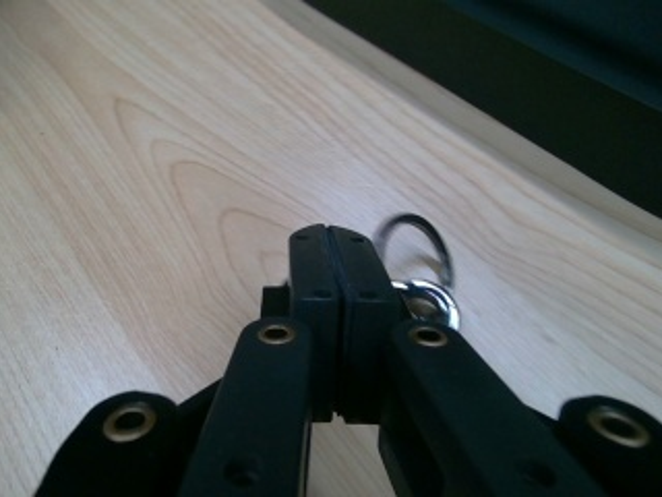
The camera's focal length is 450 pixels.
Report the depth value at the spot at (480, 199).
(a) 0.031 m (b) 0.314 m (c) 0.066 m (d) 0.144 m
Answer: d
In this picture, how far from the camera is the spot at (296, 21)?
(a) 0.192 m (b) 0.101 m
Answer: a
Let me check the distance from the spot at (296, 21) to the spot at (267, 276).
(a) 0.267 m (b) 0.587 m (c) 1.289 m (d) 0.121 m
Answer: d
